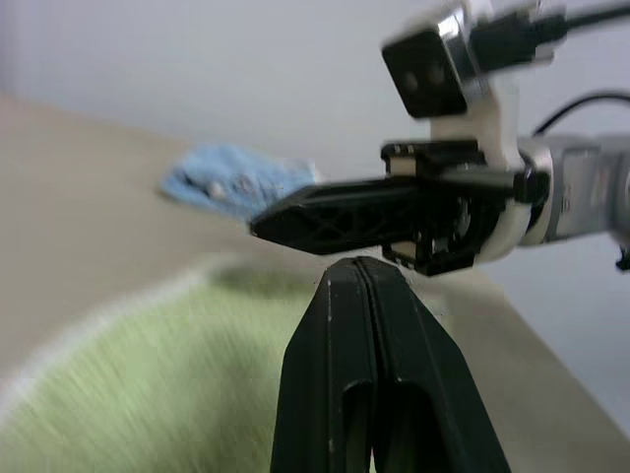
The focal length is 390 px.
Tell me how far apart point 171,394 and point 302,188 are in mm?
87

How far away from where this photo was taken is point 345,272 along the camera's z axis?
0.080m

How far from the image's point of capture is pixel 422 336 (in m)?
0.065

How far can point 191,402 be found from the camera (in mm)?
119

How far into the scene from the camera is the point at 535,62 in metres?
0.143

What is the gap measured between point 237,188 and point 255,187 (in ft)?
0.049

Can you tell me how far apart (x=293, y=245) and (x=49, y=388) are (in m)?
0.090

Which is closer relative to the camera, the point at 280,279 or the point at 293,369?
the point at 293,369

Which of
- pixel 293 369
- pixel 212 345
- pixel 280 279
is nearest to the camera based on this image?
pixel 293 369

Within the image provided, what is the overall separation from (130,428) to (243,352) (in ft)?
0.148

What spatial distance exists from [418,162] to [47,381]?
5.97 inches

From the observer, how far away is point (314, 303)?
0.073 meters

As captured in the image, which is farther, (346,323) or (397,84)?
(397,84)

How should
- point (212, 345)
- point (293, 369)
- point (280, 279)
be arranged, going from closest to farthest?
point (293, 369)
point (212, 345)
point (280, 279)

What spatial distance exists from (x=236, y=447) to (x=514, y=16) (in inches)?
6.77

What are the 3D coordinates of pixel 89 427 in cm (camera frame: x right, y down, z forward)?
(-6.2, 5.2, 10.5)

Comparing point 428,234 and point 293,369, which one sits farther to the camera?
point 428,234

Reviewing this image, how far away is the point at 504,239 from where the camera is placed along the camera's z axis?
0.163m

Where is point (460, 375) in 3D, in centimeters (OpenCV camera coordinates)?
(2.3, 2.2, 6.1)

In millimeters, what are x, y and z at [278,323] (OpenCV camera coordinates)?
(-16, 36, 165)

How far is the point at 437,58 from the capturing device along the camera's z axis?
149 mm

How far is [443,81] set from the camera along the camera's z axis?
0.155 metres

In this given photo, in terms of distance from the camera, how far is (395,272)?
0.082 m
